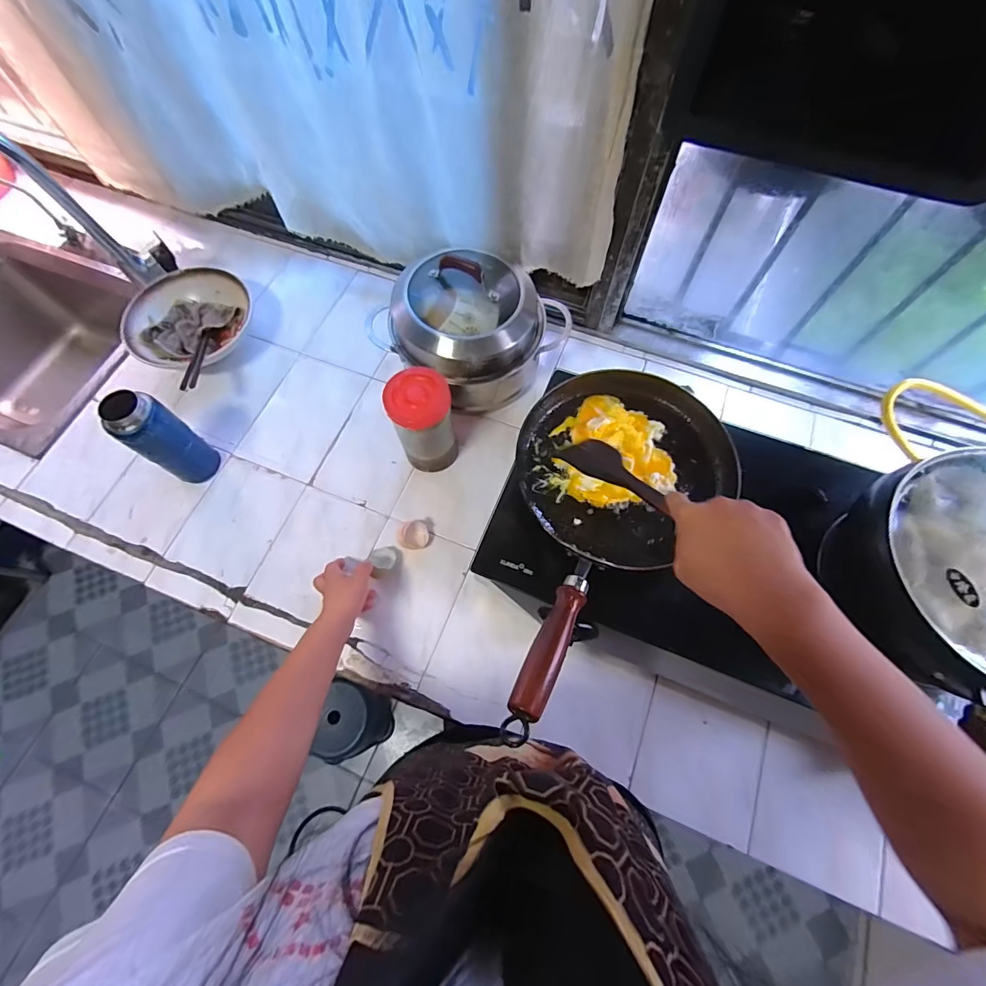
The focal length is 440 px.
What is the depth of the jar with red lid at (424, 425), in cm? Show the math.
Edges: (402, 369), (448, 467)
Real span ≈ 16.0 cm
Span in the image = √((448 − 402)² + (467 − 369)²) = 108 px
Depth = focal length × real span ÷ span in the image = 440 × 16.0 ÷ 108 = 65.2 cm
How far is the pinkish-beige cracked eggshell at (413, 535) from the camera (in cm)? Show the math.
Edges: (398, 535), (432, 535)
Real span ≈ 5.2 cm
Span in the image = 432 − 398 = 34 px
Depth = focal length × real span ÷ span in the image = 440 × 5.2 ÷ 34 = 67.3 cm
